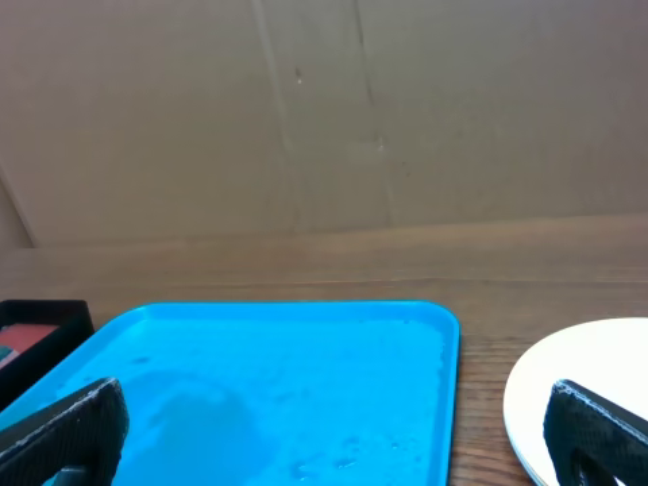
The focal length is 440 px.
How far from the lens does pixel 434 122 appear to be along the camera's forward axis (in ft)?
1.844

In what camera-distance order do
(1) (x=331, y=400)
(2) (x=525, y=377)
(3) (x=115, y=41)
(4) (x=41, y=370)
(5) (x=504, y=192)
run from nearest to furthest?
1. (2) (x=525, y=377)
2. (1) (x=331, y=400)
3. (4) (x=41, y=370)
4. (5) (x=504, y=192)
5. (3) (x=115, y=41)

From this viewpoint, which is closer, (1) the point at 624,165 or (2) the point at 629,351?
(2) the point at 629,351

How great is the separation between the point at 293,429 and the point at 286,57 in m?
0.476

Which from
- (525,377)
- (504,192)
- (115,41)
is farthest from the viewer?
(115,41)

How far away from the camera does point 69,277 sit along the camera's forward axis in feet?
2.458

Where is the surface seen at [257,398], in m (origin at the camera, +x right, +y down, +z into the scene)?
(-0.057, 0.132, 0.373)

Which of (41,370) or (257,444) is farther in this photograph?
(41,370)

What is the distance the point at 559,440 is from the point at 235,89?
2.109ft

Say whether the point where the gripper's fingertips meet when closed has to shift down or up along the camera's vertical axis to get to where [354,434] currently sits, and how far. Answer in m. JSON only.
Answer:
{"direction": "down", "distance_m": 0.103}

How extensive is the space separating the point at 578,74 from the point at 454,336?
0.340 meters

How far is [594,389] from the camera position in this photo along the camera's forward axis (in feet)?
0.966

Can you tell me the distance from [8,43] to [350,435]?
0.870 meters

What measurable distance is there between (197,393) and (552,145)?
484 millimetres

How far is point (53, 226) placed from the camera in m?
0.936

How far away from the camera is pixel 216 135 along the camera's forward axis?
69.1 cm

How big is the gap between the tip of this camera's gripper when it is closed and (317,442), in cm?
24.7

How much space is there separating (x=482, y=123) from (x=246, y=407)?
42.6 centimetres

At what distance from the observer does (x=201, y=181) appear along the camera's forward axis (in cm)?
73.9

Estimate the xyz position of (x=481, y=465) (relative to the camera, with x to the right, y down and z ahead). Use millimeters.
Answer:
(99, 139, 271)

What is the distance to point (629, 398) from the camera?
28.3 cm

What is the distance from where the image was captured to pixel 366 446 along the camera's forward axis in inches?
11.92

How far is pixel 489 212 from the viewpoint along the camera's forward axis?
585 millimetres

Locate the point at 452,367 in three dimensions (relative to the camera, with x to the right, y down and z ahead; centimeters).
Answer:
(9.9, 9.6, 33.5)

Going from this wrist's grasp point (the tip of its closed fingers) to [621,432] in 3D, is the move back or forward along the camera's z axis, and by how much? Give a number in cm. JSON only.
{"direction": "back", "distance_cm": 2.5}

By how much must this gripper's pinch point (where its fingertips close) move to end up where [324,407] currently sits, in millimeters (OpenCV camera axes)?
(-1, 95, 252)
